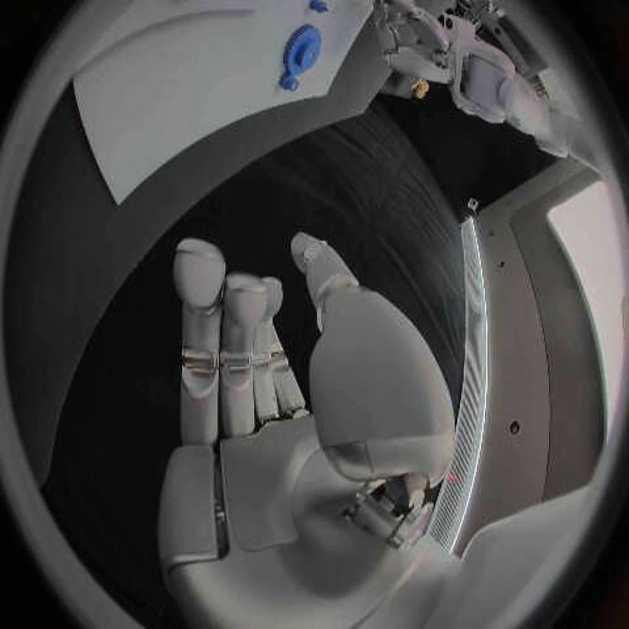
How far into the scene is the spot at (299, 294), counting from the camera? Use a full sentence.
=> The spot at (299, 294) sits 0.614 m from the camera.
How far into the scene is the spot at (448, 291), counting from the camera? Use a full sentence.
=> The spot at (448, 291) sits 1.122 m from the camera.
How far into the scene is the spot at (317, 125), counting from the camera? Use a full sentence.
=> The spot at (317, 125) sits 0.351 m from the camera.
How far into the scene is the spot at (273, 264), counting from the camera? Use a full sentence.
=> The spot at (273, 264) sits 0.599 m from the camera.
